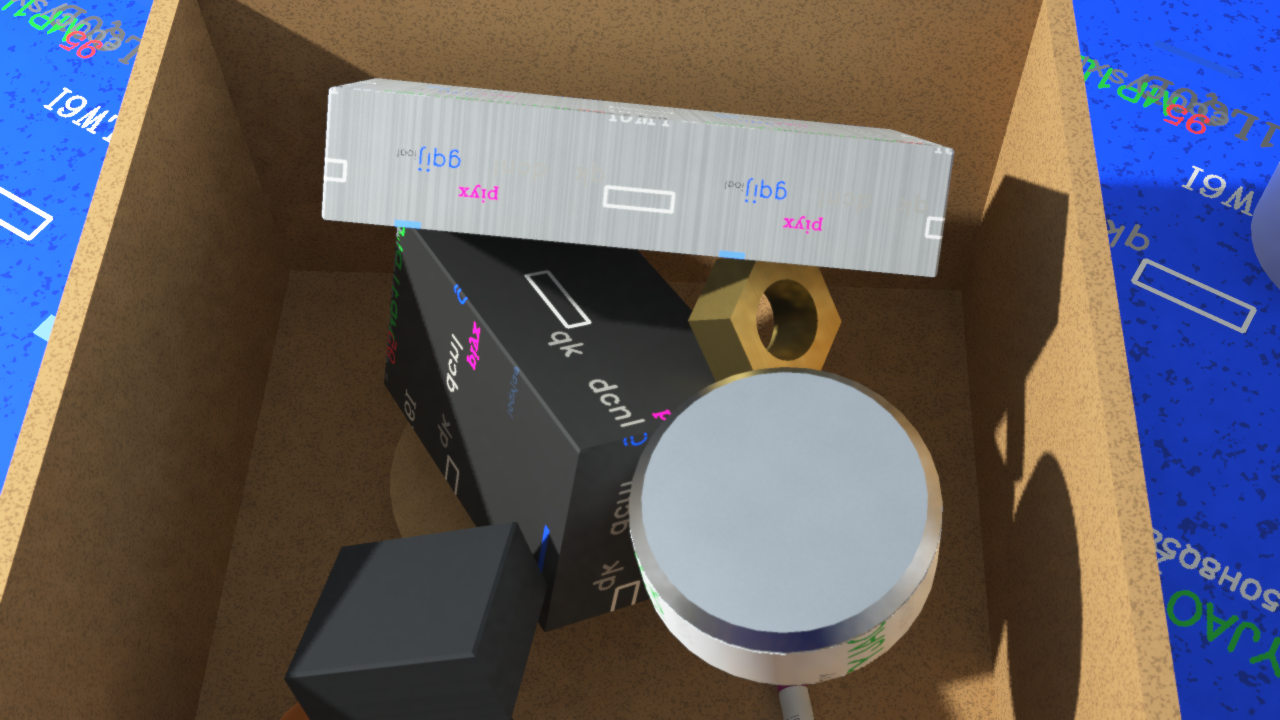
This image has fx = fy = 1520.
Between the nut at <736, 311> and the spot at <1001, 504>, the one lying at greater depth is the spot at <1001, 504>.
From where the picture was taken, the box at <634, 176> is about 43.2 centimeters away.
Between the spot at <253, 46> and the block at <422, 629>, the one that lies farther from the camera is the spot at <253, 46>.
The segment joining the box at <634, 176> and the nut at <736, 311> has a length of 5.0 centimeters.
